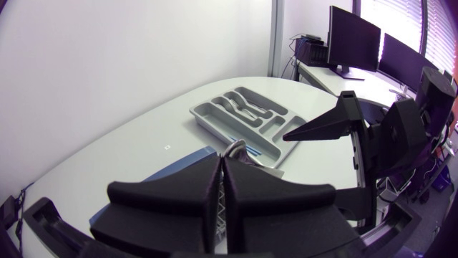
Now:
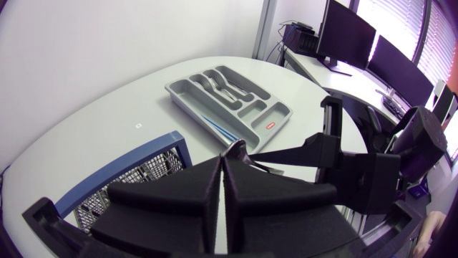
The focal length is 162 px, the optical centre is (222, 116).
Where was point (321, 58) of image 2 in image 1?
[333, 67]
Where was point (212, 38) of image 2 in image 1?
[228, 60]
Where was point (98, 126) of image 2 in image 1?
[127, 148]
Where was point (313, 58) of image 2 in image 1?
[325, 68]
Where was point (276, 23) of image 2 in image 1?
[286, 38]
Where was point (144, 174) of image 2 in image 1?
hidden
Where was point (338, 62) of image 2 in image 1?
[350, 69]
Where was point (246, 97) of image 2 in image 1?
[265, 114]
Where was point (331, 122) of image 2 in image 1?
moved
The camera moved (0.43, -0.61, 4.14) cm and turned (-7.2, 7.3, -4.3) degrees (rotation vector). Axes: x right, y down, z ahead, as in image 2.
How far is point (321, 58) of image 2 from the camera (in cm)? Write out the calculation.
Same point in image 1: (333, 67)
Lens distortion: too large to triangulate
Depth by eye ≈ 120.0 cm
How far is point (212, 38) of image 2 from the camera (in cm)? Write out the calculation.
Same point in image 1: (228, 60)
Lens distortion: too large to triangulate
Depth by eye ≈ 87.7 cm
